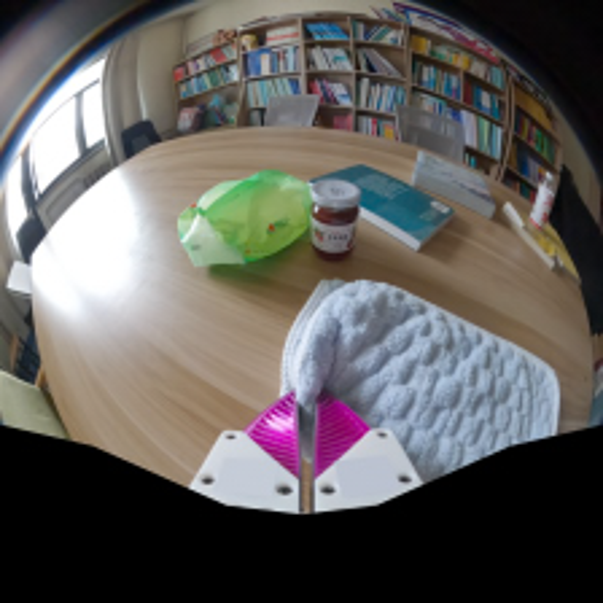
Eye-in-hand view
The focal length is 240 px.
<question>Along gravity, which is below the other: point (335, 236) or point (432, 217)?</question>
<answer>It's point (432, 217).</answer>
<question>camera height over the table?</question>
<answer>It's 21.1 centimeters up.</answer>
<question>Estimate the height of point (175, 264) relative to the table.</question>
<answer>It's 0.0 centimeters up.</answer>
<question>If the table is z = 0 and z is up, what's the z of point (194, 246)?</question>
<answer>It's 4.7 centimeters up.</answer>
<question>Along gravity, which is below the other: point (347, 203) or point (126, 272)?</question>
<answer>Point (126, 272) is lower.</answer>
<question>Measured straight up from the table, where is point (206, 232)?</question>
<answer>It's 6.5 centimeters up.</answer>
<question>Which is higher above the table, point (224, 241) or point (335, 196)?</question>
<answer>It's point (335, 196).</answer>
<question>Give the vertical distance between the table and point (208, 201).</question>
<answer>It's 8.8 centimeters up.</answer>
